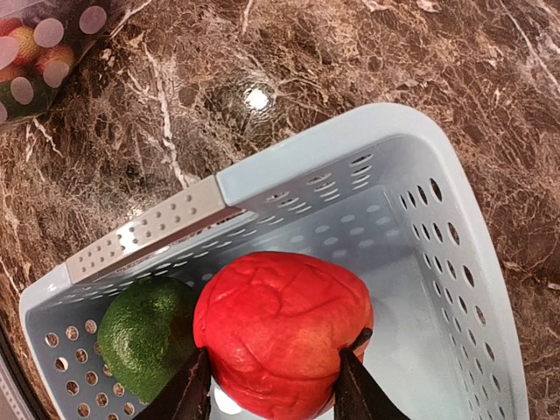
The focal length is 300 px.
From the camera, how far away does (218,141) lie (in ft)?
0.588

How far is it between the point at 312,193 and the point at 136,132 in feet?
0.493

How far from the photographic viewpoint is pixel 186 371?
0.075 m

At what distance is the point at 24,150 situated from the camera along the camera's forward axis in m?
0.242

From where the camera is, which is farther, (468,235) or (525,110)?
(525,110)

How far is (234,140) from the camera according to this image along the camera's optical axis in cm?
17.7

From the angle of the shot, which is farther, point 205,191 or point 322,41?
point 322,41

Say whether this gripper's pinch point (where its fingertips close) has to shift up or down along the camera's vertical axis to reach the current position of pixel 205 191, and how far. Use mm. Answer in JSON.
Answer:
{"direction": "up", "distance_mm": 58}

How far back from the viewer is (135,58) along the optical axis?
202mm

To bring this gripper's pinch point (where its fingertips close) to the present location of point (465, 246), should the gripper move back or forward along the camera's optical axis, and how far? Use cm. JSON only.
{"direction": "back", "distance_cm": 1.9}

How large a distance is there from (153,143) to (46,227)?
145 mm

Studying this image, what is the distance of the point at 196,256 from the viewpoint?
154 mm

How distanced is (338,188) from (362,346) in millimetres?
63

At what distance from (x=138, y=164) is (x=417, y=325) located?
0.205 meters

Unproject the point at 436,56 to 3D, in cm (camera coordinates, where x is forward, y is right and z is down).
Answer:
(14.6, 9.9, -9.3)

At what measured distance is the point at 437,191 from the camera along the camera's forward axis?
86 mm

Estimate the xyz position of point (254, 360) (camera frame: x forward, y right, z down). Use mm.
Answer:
(77, -5, 42)

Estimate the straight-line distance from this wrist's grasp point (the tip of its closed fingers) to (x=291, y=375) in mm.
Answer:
20

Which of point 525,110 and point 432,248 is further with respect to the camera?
point 525,110

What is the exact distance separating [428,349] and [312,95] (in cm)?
16.0

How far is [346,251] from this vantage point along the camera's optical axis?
0.508 ft

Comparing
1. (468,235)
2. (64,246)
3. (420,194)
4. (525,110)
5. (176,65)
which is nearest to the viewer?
(468,235)

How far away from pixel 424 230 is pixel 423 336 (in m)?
0.070

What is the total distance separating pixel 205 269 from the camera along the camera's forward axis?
0.573 feet

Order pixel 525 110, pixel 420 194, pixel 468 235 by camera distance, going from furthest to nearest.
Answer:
pixel 525 110, pixel 420 194, pixel 468 235

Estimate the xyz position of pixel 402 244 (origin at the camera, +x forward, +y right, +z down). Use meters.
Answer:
(0.148, 0.069, 0.018)

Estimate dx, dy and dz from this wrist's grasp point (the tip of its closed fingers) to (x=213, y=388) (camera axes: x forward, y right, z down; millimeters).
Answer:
(79, -39, 66)
